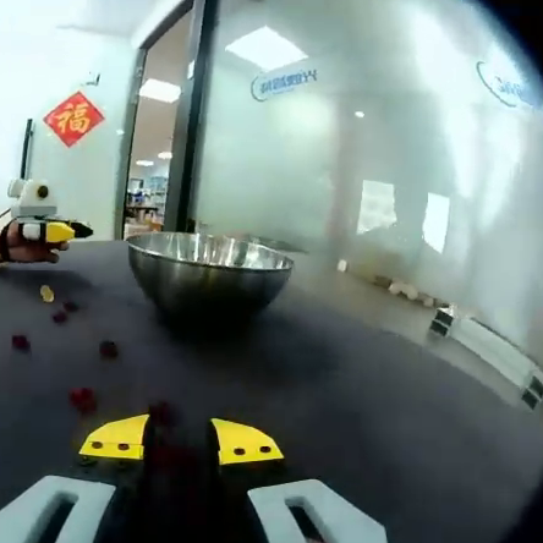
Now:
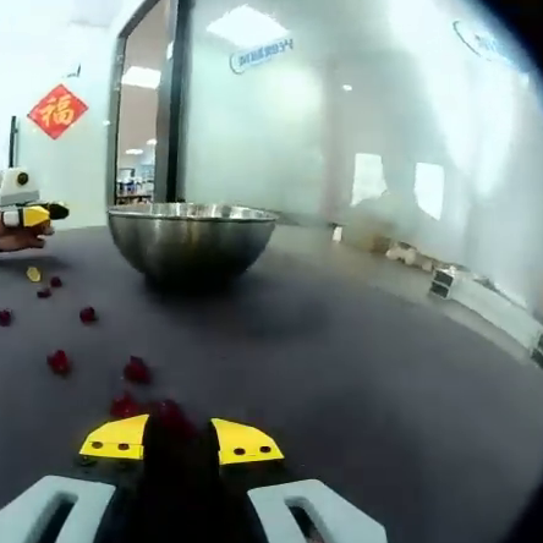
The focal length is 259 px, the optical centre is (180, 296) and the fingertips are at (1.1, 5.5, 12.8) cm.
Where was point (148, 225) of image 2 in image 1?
[170, 267]
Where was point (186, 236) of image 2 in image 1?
[204, 280]
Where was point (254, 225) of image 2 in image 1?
[272, 274]
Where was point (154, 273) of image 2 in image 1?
[171, 309]
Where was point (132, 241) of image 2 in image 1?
[152, 278]
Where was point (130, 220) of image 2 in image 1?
[151, 259]
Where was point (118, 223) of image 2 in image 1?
[139, 259]
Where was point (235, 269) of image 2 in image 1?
[248, 310]
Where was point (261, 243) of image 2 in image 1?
[275, 289]
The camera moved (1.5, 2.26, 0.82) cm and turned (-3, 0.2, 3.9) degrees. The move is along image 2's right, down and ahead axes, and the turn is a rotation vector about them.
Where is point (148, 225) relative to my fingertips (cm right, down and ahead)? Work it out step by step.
Match in image 1: (170, 267)
Lens distortion: small
Without the rotation = (170, 267) rotated by (3, -0.2, -3.9) degrees = (167, 254)
Shift in y = 254 - 225 = 29 px
Pixels from centre = 254 - 296 = -42 px
Depth = (focal length * move down - pixels from centre * move ahead) / shift = (259 * 2.26 - (-42) * 0.82) / 29 = (585.34 - (-34.44)) / 29 = 619.78 / 29 = 21.4 cm
Right of the camera ≈ -2.7 cm
Down from the camera ≈ -6.0 cm
From the fingertips = (right, down, depth) - fingertips = (-2.7, -6.0, 21.4) - (1.1, 5.5, 12.8) = (-3.8, -11.5, 8.6) cm
Would the fingertips close on that exact spot? no
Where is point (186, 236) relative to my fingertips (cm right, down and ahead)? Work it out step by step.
Match in image 1: (204, 280)
Lens distortion: small
Without the rotation = (204, 280) rotated by (3, -0.2, -3.9) degrees = (202, 265)
Shift in y = 265 - 236 = 29 px
Pixels from centre = 265 - 296 = -31 px
Depth = (focal length * move down - pixels from centre * move ahead) / shift = (259 * 2.26 - (-31) * 0.82) / 29 = (585.34 - (-25.42)) / 29 = 610.76 / 29 = 21.1 cm
Right of the camera = (x - centre x) * depth / focal length = (186 - 180) * 21.1 / 259 = 0.5 cm
Down from the camera = (y - centre y) * depth / focal length = (236 - 296) * 21.1 / 259 = -4.9 cm
From the fingertips = (right, down, depth) - fingertips = (0.5, -4.9, 21.1) - (1.1, 5.5, 12.8) = (-0.6, -10.4, 8.3) cm
Would the fingertips close on that exact spot? no
